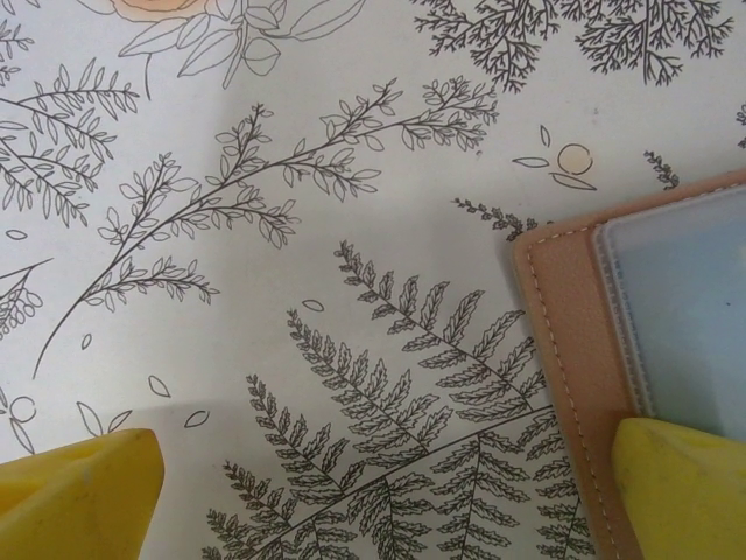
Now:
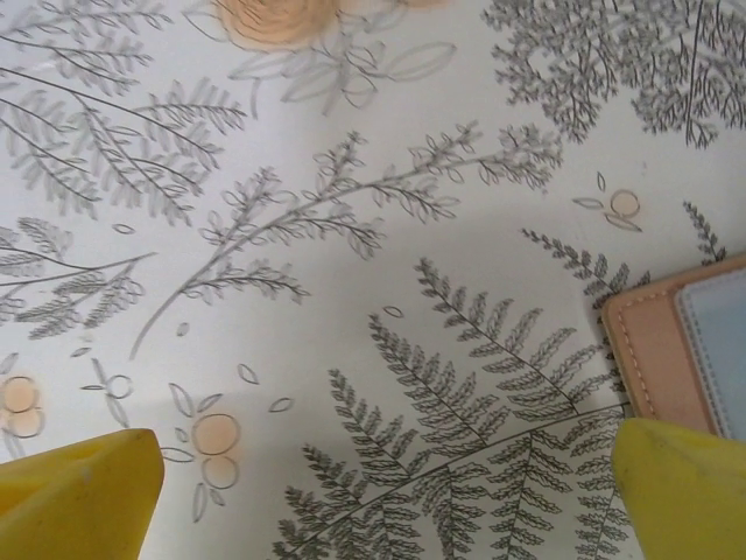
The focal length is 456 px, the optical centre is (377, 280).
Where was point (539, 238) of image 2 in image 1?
[475, 208]
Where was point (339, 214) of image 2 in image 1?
[247, 198]
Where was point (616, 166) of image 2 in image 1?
[561, 115]
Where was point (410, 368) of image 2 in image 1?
[336, 368]
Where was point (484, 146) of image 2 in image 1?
[406, 106]
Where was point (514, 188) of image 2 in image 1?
[443, 152]
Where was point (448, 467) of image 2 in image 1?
[385, 479]
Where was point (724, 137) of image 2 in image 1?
[689, 68]
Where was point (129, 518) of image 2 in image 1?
on the gripper
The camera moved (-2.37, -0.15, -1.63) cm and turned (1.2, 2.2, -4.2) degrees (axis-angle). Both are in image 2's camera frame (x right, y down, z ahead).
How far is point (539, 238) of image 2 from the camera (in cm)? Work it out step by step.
In image 1: (475, 208)
Lens distortion: small
Corrected for the turn = (475, 208) rotated by (-1.2, -2.2, 4.2) degrees = (461, 225)
Parallax in x = 461 − 539 = -78 px
Pixels from centre = 461 − 377 = 84 px
Depth = (focal length × move right − pixels from centre × move ahead) / parallax = (456 × (-2.37) − 84 × (-1.63)) / (-78) = (-1080.72 − (-136.92)) / (-78) = -943.8 / (-78) = 12.1 cm
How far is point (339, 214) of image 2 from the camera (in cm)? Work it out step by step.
In image 1: (247, 198)
Lens distortion: small
Corrected for the turn = (247, 198) rotated by (-1.2, -2.2, 4.2) degrees = (234, 197)
Parallax in x = 234 − 339 = -105 px
Pixels from centre = 234 − 377 = -143 px
Depth = (focal length × move right − pixels from centre × move ahead) / parallax = (456 × (-2.37) − (-143) × (-1.63)) / (-105) = (-1080.72 − 233.09) / (-105) = -1313.81 / (-105) = 12.5 cm
